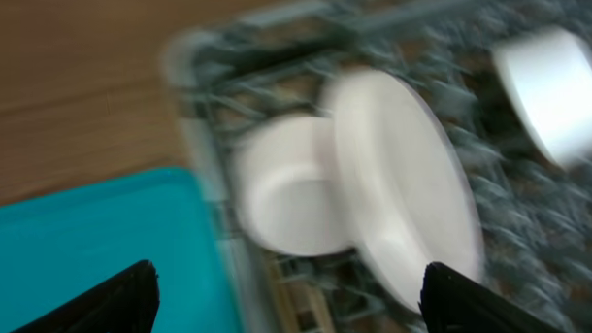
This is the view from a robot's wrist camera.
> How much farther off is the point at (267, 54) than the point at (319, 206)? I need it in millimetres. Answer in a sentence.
The point at (267, 54) is farther from the camera than the point at (319, 206) by 88 mm.
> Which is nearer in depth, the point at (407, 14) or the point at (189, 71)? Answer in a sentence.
Checking the point at (407, 14) against the point at (189, 71), the one with less depth is the point at (189, 71).
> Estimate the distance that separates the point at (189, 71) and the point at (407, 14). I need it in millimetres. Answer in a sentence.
In the real scene, the point at (189, 71) and the point at (407, 14) are separated by 222 mm, point to point.
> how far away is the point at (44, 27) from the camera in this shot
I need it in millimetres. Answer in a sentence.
In this image, the depth of the point at (44, 27) is roughly 356 mm.
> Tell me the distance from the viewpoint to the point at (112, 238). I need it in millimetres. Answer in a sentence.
The range from the camera to the point at (112, 238) is 315 mm.
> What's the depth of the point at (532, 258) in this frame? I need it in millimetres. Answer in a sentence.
Along the camera's viewing axis, the point at (532, 258) is 316 mm out.
